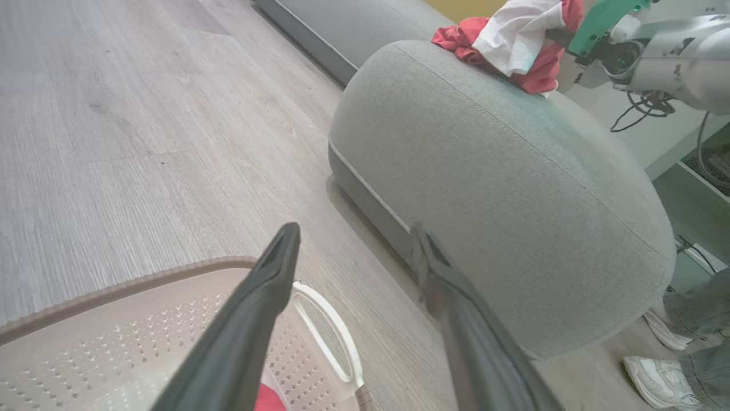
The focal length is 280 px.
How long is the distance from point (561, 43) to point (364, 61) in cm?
71.4

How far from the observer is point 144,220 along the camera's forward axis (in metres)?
0.426

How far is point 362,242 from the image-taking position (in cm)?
59.6

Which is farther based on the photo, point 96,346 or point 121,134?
point 121,134

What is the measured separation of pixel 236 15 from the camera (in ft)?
3.959

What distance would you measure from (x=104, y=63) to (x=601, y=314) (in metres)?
1.068

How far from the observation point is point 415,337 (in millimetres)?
493

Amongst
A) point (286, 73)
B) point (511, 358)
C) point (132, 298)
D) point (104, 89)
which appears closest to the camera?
point (511, 358)

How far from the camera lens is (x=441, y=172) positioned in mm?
435

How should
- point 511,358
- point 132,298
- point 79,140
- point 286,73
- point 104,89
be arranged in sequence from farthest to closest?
1. point 286,73
2. point 104,89
3. point 79,140
4. point 132,298
5. point 511,358

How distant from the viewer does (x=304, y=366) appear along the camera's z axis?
11.85 inches

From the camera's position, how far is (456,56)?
471mm

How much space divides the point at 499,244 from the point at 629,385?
0.671 meters

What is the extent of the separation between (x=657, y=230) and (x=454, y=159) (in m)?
0.267

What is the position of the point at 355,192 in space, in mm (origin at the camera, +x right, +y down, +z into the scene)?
(-14, -8, 574)

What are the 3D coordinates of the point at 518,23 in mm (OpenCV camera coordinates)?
(236, -261, 409)

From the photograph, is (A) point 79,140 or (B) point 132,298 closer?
(B) point 132,298

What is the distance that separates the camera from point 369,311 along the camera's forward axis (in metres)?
0.488

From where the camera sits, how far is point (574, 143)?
0.390m

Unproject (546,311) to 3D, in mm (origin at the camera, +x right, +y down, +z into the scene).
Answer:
(259, 163, 383)

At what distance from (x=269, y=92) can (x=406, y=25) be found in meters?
0.485

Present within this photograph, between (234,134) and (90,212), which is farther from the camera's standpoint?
(234,134)

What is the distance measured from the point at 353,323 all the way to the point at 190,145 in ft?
1.569
